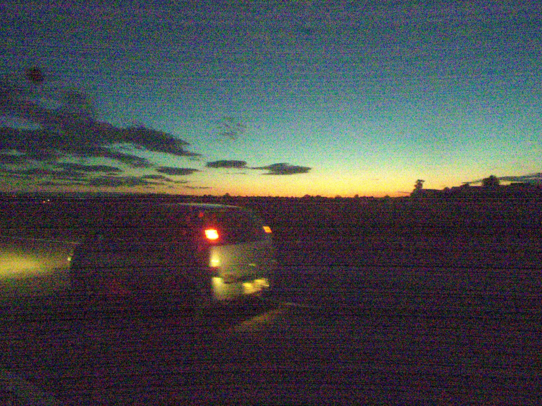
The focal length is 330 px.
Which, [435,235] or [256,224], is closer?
[256,224]

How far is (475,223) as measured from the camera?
15.4m

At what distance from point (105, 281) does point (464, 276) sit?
295 inches

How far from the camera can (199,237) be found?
15.5 feet

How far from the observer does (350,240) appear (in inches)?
528

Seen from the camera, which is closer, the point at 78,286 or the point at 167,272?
the point at 167,272

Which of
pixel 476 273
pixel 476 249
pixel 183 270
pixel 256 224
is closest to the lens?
pixel 256 224

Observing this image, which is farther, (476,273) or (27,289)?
(476,273)

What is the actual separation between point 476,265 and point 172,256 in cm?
849

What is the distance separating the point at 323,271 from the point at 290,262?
4642 millimetres

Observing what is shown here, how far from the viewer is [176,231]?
4.69 meters

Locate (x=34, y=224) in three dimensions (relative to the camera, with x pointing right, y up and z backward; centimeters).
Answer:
(-2065, -179, -3012)

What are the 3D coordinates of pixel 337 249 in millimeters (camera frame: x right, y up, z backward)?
(2667, -1797, -13061)

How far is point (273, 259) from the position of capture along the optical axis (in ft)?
12.6

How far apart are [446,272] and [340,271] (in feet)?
8.74

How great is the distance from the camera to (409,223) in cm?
1562

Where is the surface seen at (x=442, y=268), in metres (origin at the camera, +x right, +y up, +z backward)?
(4.60, -1.70, -8.67)

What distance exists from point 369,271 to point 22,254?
1212 cm

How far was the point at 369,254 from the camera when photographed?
38.1 ft

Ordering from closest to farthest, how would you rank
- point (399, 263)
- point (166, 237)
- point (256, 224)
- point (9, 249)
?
point (256, 224) → point (166, 237) → point (399, 263) → point (9, 249)

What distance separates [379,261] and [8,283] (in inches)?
365

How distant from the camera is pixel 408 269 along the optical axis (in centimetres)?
849

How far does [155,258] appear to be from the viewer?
476 cm
